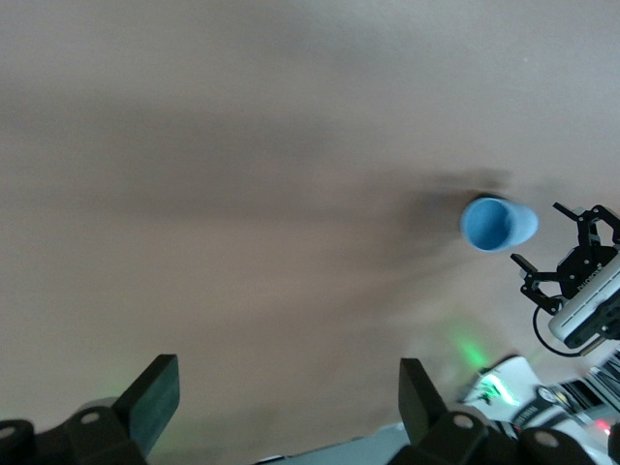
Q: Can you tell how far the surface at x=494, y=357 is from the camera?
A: 981 millimeters
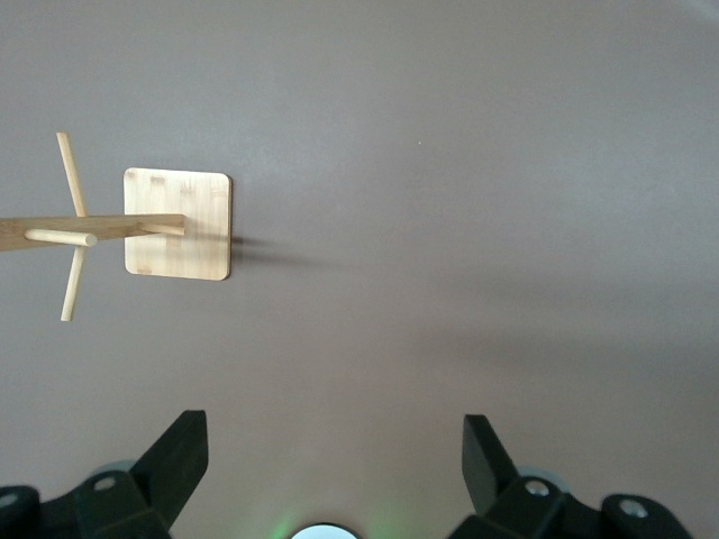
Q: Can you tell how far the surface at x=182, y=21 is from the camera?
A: 620 millimeters
